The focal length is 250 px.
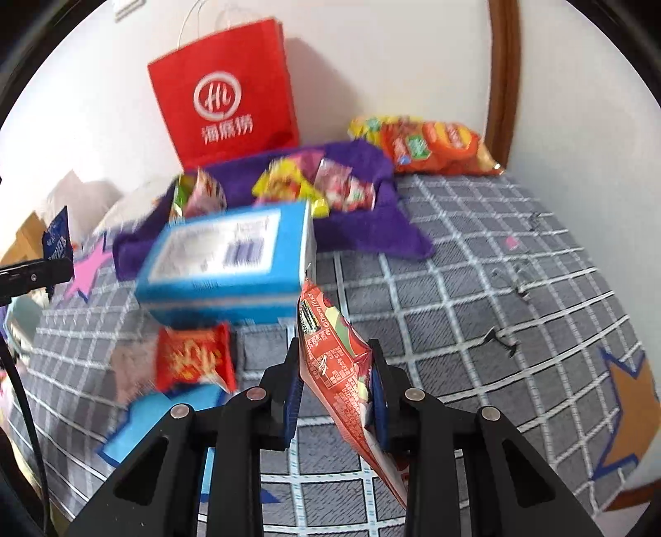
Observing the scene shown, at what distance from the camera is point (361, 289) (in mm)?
216

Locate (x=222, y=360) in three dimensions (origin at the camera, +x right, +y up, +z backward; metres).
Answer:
(-0.084, -0.059, -0.169)

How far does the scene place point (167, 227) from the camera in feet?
0.687

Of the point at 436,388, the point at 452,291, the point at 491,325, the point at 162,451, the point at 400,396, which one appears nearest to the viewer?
the point at 162,451

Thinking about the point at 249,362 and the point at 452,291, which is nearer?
the point at 249,362

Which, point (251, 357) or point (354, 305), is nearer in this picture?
point (251, 357)

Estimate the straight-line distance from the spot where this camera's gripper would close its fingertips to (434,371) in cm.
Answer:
8.0

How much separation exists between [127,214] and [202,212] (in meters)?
0.340

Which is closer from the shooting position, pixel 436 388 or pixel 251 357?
pixel 436 388

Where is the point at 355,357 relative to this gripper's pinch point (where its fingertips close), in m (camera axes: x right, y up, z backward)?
(0.007, 0.006, 0.029)

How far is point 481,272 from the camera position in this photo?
210 millimetres

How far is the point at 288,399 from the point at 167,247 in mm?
189

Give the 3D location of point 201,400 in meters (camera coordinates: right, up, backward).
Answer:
(-0.101, -0.090, -0.157)

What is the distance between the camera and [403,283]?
0.705ft

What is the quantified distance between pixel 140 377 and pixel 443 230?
0.325 meters

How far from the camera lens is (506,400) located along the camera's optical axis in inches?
5.25

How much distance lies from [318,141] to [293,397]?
0.533 metres

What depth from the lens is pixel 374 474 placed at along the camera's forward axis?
118 mm

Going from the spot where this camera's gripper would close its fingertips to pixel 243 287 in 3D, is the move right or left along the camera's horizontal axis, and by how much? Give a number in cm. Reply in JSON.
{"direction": "left", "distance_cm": 6.3}

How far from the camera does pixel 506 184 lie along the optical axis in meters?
0.327

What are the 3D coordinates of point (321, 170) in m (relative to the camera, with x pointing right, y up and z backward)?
(-0.020, 0.145, -0.312)

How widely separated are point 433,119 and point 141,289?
617mm

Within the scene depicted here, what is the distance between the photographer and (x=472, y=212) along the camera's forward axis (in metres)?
0.274

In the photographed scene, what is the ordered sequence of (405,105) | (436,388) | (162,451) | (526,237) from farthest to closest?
1. (405,105)
2. (526,237)
3. (436,388)
4. (162,451)

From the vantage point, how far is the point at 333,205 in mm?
272

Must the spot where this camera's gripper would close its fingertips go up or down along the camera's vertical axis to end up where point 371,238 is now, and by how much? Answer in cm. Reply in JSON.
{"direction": "up", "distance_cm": 7.6}

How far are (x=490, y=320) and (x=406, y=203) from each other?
0.568 feet
